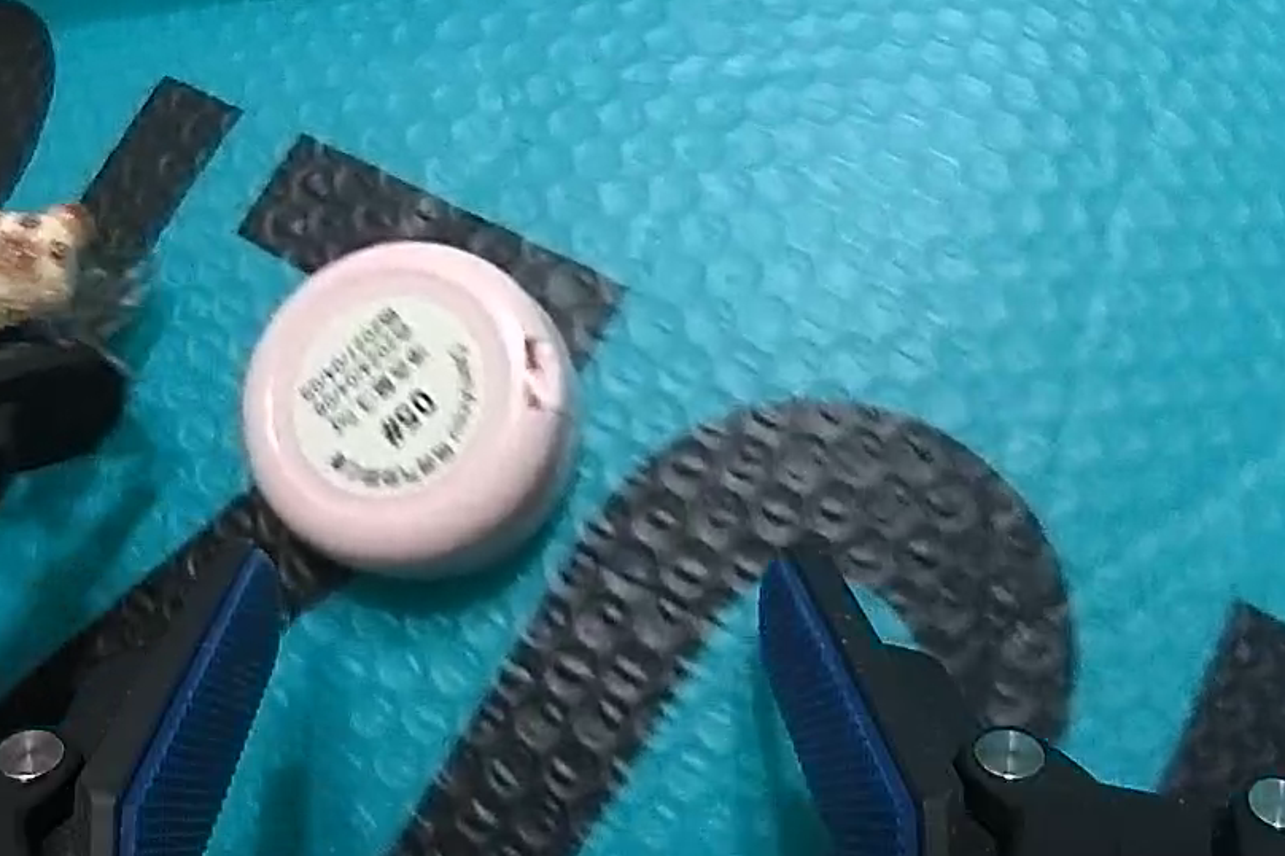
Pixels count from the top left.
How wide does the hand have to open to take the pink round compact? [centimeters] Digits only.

4.9

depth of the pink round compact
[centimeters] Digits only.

13.5

